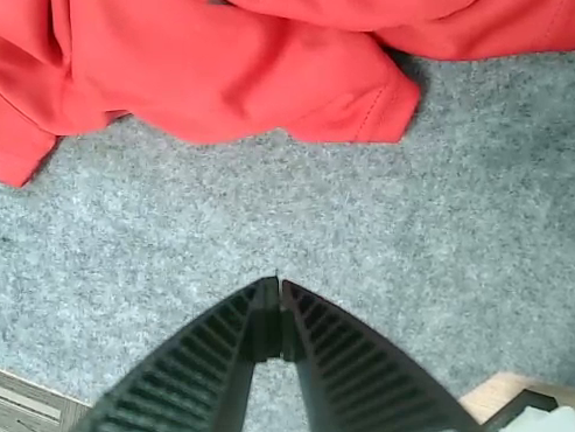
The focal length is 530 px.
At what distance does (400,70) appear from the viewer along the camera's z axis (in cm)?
21.9

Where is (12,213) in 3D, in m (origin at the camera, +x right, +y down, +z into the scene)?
(-0.147, -0.002, 0.289)

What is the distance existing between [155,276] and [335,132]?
119 mm

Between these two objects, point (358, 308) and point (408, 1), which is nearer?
point (408, 1)

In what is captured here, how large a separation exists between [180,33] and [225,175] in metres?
0.072

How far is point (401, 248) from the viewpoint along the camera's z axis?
0.231 m

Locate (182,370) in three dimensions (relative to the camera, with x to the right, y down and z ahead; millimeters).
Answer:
(-19, 28, 98)

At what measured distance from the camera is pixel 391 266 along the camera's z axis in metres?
0.233

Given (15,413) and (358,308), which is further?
(15,413)

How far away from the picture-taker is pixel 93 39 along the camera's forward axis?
0.205 metres

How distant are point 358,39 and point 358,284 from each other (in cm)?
10.6

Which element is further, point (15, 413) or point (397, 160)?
point (15, 413)

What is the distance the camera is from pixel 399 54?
8.59 inches

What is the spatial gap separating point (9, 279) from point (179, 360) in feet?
0.769

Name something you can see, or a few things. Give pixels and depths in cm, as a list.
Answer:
- crumpled red shirt (265, 48): 20.3 cm

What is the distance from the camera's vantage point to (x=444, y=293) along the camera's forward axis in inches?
9.00

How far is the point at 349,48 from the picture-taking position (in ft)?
0.657

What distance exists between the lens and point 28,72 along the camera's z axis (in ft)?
0.822
